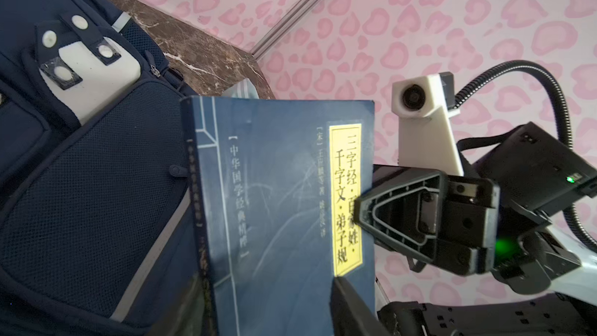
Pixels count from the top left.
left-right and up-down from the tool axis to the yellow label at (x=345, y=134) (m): 0.052 to the right and 0.025 up
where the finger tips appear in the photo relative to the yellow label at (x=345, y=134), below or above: below
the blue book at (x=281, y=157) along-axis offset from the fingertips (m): 0.045
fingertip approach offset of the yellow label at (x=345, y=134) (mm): 82
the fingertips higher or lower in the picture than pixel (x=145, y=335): higher
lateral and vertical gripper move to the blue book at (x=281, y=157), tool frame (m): 0.009 to the right and 0.030 up
